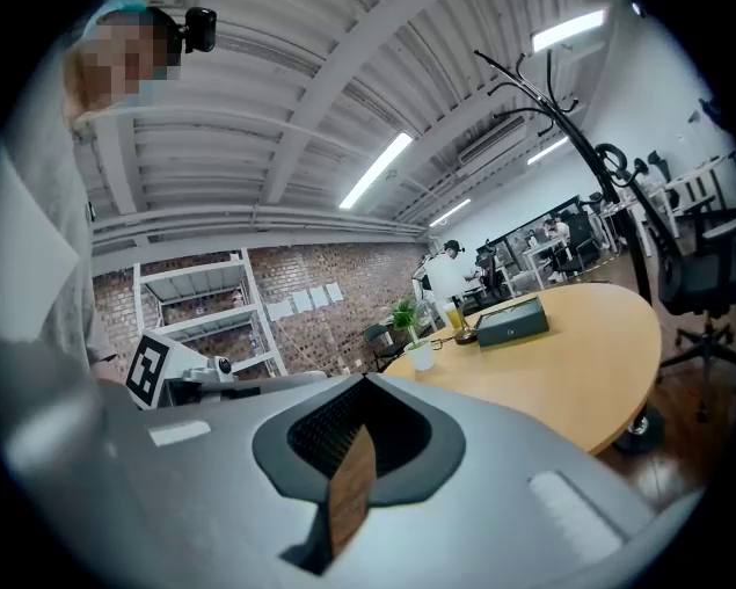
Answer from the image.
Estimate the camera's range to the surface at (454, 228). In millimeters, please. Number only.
5075

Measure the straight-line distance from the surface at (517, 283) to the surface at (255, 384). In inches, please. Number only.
217.8

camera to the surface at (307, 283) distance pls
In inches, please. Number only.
99.9

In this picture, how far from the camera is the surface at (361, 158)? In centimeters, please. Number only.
218.5

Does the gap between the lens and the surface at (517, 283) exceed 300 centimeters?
Yes

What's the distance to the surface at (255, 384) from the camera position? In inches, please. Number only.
4.5

